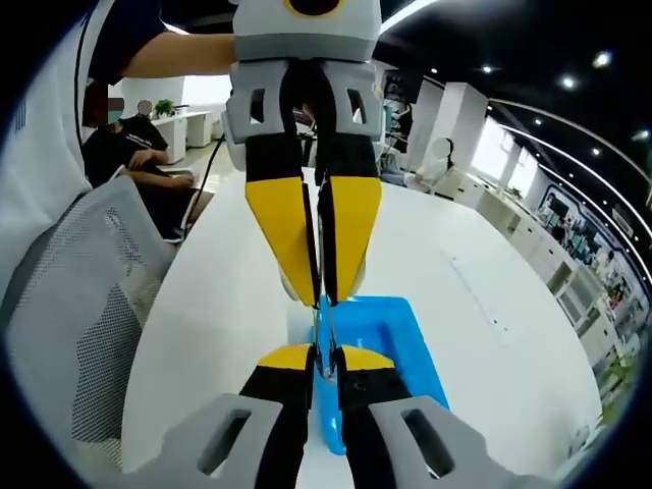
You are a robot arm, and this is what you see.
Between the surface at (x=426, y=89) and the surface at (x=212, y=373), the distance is 512 centimetres.
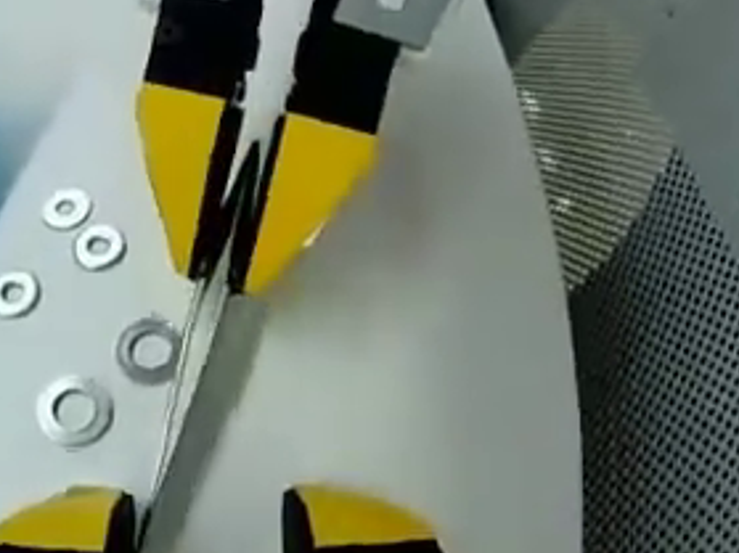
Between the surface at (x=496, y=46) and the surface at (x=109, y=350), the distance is 23 centimetres.
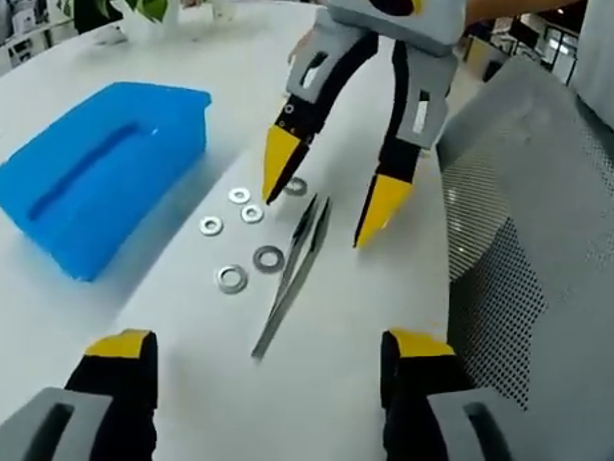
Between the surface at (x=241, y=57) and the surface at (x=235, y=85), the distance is 13 centimetres.
